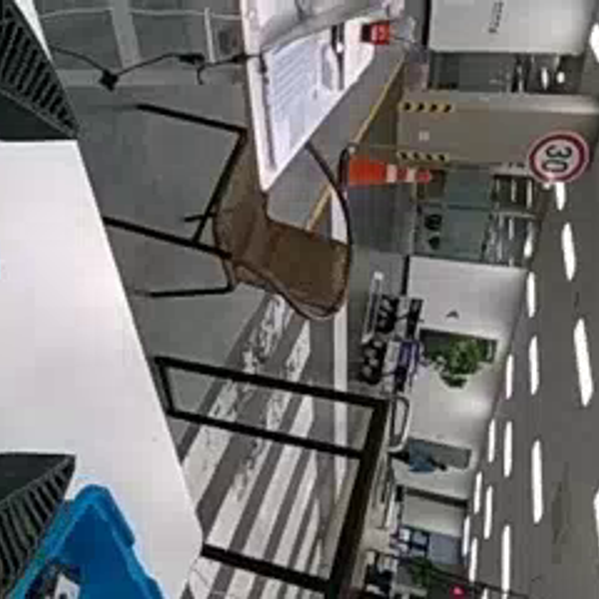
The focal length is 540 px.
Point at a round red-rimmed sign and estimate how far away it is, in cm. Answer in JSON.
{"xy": [560, 155], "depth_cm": 446.0}
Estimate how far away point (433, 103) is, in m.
7.784
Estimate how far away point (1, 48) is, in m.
0.137
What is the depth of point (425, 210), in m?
9.689
